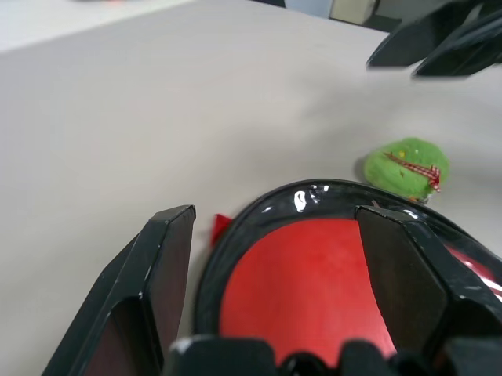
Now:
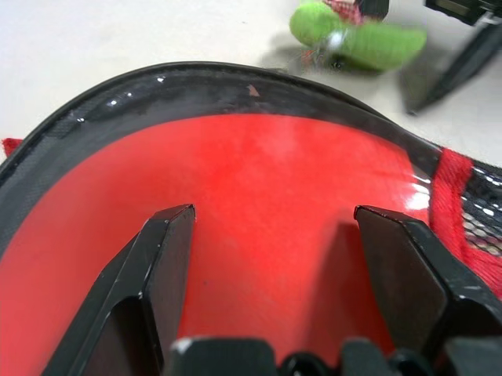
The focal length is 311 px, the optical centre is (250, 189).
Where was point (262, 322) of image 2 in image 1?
[293, 318]
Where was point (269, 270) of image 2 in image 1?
[301, 290]
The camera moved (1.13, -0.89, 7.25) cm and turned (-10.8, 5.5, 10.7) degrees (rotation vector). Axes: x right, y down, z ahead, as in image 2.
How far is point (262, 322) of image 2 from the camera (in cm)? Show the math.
Match in image 1: (293, 318)
Lens distortion: small
With the camera's turn undone = (293, 318) rotated by (10.8, -5.5, -10.7) degrees = (278, 246)
Parallax in y = 246 - 322 = -76 px
Pixels from centre = 246 - 189 = 57 px
Depth = (focal length * move down - pixels from centre * move ahead) / parallax = (311 * (-0.89) - 57 * 7.25) / (-76) = (-276.79 - 413.25) / (-76) = -690.04 / (-76) = 9.1 cm
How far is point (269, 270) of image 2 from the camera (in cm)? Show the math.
Match in image 1: (301, 290)
Lens distortion: small
With the camera's turn undone = (301, 290) rotated by (10.8, -5.5, -10.7) degrees = (281, 220)
Parallax in y = 220 - 270 = -50 px
Pixels from centre = 220 - 189 = 31 px
Depth = (focal length * move down - pixels from centre * move ahead) / parallax = (311 * (-0.89) - 31 * 7.25) / (-50) = (-276.79 - 224.75) / (-50) = -501.54 / (-50) = 10.0 cm
